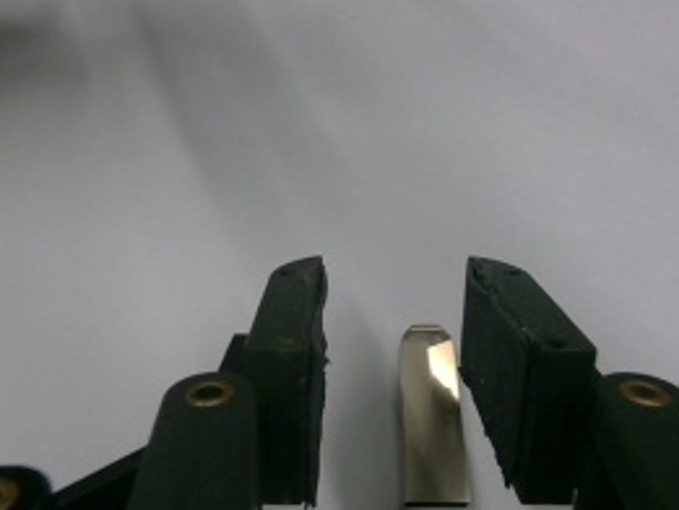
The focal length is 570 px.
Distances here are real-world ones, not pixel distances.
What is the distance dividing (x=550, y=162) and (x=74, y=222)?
135mm

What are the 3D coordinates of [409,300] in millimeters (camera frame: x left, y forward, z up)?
(-17, 135, -11)

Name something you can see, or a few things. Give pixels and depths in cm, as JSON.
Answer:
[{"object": "small silver metal USB stick", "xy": [433, 415], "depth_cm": 11.5}]

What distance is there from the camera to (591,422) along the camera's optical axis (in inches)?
2.52

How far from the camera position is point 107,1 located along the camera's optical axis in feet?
0.76

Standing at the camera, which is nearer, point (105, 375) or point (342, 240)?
point (105, 375)

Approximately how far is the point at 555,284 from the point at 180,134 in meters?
0.12

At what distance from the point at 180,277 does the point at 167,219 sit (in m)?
0.02

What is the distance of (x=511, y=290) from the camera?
0.08 metres

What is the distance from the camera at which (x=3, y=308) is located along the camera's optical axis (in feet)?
0.46

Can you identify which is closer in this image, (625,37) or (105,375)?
(105,375)

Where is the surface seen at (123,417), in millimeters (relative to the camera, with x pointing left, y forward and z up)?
(46, 121, -35)

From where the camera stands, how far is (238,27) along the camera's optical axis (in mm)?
215

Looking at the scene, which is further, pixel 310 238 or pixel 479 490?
pixel 310 238

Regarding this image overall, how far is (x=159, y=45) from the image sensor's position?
21.0 centimetres

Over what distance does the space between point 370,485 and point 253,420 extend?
0.06 metres

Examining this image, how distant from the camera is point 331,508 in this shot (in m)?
0.11

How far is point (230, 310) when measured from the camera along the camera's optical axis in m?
0.14
